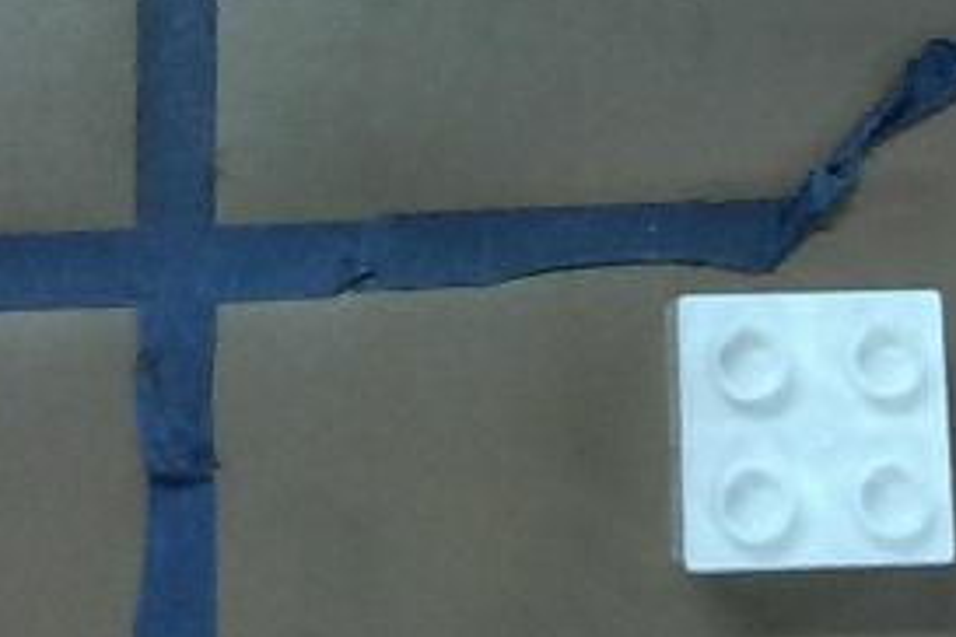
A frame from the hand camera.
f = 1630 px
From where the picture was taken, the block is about 7.6 in away.
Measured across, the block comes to 1.3 in.
